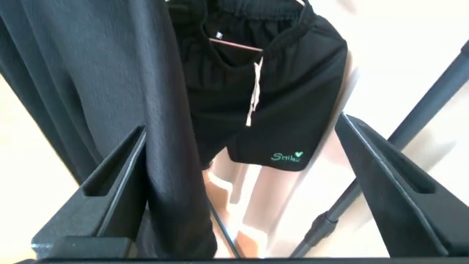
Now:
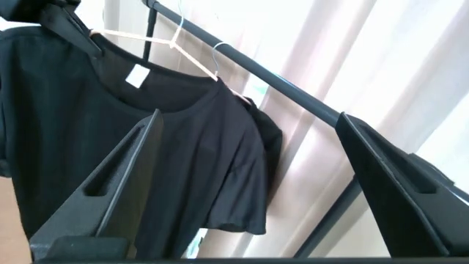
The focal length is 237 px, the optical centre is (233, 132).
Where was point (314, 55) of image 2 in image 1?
out of view
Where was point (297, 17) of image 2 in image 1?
out of view
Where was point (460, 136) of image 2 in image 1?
out of view
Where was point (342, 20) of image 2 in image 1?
out of view
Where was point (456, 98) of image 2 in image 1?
out of view
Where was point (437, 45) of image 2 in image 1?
out of view
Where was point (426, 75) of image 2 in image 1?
out of view
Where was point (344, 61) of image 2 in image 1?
out of view
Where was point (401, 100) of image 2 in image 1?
out of view
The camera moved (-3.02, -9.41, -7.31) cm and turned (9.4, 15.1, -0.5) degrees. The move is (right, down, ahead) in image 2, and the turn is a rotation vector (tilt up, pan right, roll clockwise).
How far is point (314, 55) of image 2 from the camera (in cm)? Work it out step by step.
Same point in image 1: out of view, so can't triangulate
Depth by eye ~ 46.6 cm
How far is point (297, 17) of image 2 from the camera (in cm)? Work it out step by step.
Same point in image 1: out of view, so can't triangulate
Depth by eye ~ 46.5 cm
